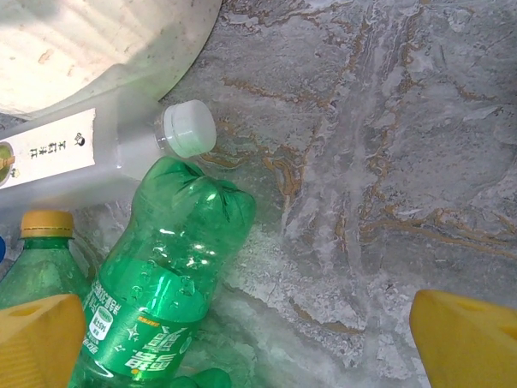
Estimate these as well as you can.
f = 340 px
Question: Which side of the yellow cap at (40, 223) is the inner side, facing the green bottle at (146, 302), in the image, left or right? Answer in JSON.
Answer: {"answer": "right"}

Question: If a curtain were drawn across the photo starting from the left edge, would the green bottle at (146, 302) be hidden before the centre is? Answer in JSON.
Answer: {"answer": "yes"}

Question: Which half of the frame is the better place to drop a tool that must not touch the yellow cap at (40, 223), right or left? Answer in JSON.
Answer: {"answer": "right"}

